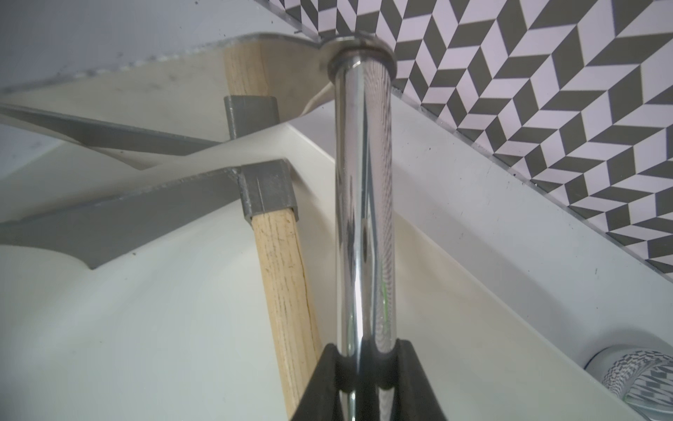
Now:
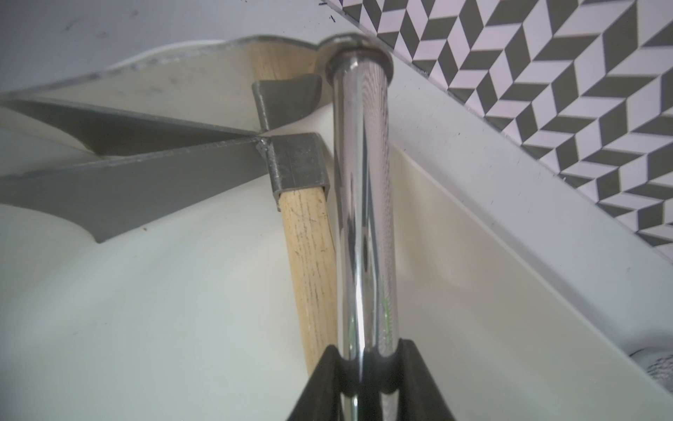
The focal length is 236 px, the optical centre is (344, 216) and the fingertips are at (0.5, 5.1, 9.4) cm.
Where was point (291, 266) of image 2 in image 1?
[263, 281]
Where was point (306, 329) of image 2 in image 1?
[276, 338]
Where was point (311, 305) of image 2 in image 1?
[280, 317]
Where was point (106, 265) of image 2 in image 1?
[98, 288]
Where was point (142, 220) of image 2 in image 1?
[131, 246]
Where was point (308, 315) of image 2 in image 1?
[278, 326]
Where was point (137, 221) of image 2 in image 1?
[126, 248]
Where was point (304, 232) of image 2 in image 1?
[273, 250]
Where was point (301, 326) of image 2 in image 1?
[273, 336]
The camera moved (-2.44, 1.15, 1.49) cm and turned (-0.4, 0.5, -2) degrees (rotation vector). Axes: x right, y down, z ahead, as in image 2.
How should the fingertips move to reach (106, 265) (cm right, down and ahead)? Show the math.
Same point in image 1: (98, 288)
Lens distortion: small
Corrected for the turn = (98, 288) rotated by (0.4, -0.5, 2) degrees = (92, 278)
Disparity in x = 92 - 106 = -14 px
Pixels from centre = 92 - 344 = -252 px
Depth = (focal length * move right - pixels from centre * move ahead) / disparity = (236 * (-2.44) - (-252) * 1.49) / (-14) = (-575.84 - (-375.48)) / (-14) = -200.36 / (-14) = 14.3 cm
Right of the camera: about -14.6 cm
Down from the camera: about 2.8 cm
Offset = (right, down, depth) - fingertips = (-14.6, 2.8, 14.3) - (0.5, 5.1, 9.4) = (-15.1, -2.3, 4.9) cm
Is that point where the fingertips would close? no
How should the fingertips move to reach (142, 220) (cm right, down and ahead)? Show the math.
Same point in image 1: (131, 246)
Lens distortion: small, but non-square pixels can throw off triangulation
Depth by eye: about 13.9 cm
Right of the camera = (x - centre x) * depth / focal length = (142 - 344) * 13.9 / 236 = -11.9 cm
Down from the camera = (y - centre y) * depth / focal length = (220 - 216) * 13.9 / 236 = 0.2 cm
Offset = (right, down, depth) - fingertips = (-11.9, 0.2, 13.9) - (0.5, 5.1, 9.4) = (-12.4, -4.9, 4.5) cm
Is that point where the fingertips would close? no
